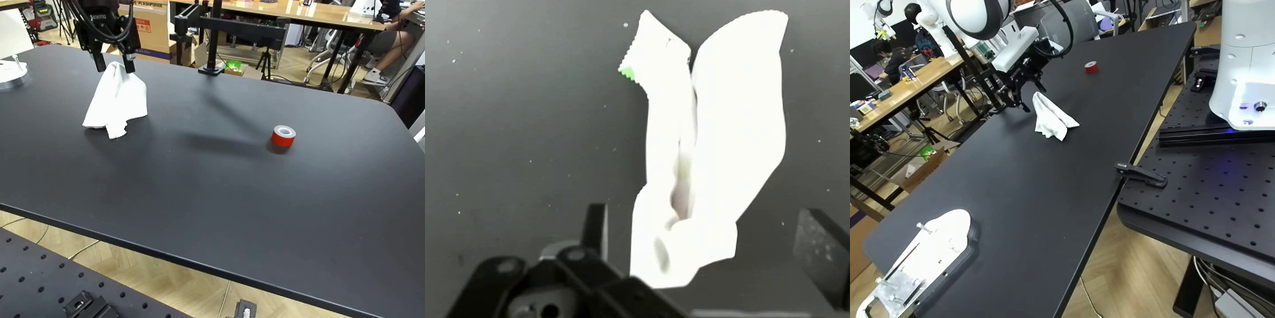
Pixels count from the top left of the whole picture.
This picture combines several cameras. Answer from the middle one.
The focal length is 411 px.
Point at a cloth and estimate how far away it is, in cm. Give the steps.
Position in the image: (739, 114)
Endpoints: (645, 149), (784, 149)
Span in the image = 784 − 645 = 139 px
Physical span ≈ 7.7 cm
Distance from the camera = focal length × physical span ÷ span in the image = 411 × 7.7 ÷ 139 = 22.8 cm
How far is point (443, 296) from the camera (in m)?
0.335
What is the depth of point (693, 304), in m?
0.298
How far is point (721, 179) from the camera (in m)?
0.213
